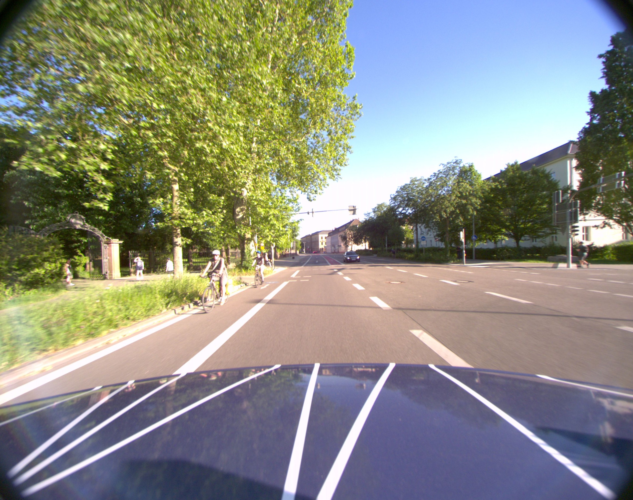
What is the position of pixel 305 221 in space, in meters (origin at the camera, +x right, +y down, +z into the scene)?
(-4.28, -10.86, 77.02)

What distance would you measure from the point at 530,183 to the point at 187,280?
108 feet

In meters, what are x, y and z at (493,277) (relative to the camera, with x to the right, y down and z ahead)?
(9.59, 1.39, 12.10)

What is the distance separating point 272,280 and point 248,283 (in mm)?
1658

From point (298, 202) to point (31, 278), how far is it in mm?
16275

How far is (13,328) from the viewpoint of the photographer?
4.50 metres

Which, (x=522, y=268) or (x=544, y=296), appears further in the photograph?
(x=522, y=268)

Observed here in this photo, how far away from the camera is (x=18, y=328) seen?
465 centimetres

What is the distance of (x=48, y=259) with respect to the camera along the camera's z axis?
38.2ft

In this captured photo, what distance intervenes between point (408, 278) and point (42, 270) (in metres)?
19.3

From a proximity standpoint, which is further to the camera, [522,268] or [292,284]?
[522,268]

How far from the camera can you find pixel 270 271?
18268mm

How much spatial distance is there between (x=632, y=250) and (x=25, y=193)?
5808 centimetres

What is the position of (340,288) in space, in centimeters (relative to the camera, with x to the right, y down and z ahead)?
(103, 160, 996)

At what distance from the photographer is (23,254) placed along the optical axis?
11.1 m

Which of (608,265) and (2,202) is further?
(2,202)

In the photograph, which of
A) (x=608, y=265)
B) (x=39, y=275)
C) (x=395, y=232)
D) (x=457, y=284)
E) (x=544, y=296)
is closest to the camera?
(x=544, y=296)

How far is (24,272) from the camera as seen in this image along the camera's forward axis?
11.1 meters

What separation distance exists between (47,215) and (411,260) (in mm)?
39482

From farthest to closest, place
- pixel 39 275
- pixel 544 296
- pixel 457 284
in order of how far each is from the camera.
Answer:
pixel 39 275 → pixel 457 284 → pixel 544 296

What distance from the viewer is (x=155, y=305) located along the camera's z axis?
665 centimetres

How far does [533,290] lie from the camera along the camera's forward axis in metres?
8.41

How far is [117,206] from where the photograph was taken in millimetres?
21428
